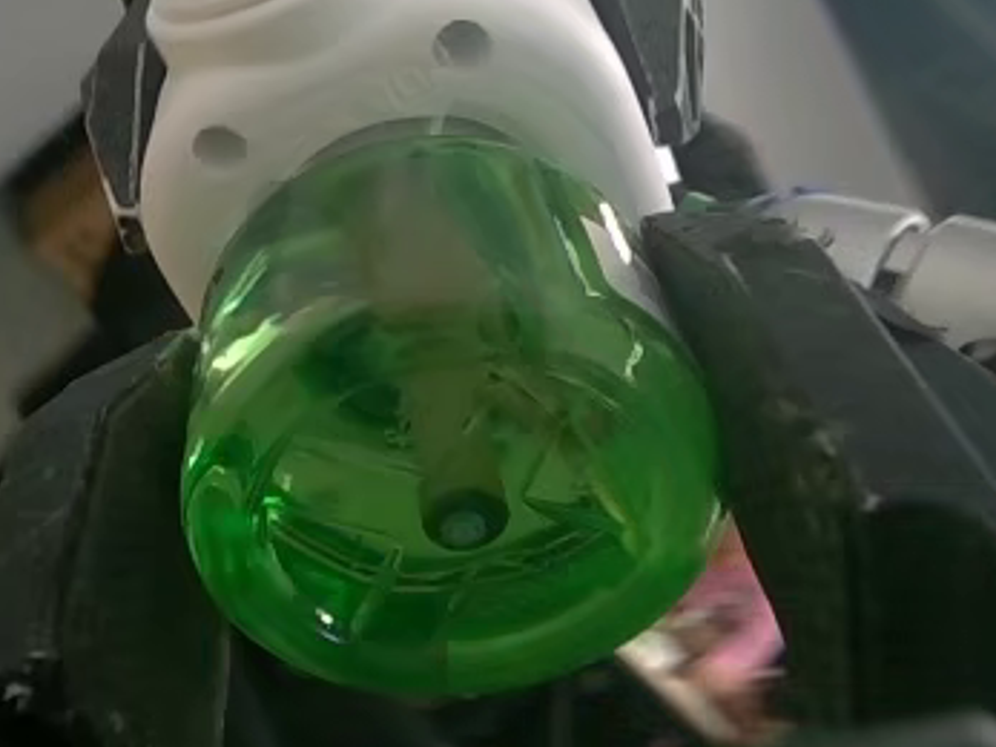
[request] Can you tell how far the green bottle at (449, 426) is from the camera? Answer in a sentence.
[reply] From where the picture was taken, the green bottle at (449, 426) is about 8.4 cm away.
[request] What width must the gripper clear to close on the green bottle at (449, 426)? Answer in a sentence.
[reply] Side to side, the width of the green bottle at (449, 426) is about 3.9 cm.
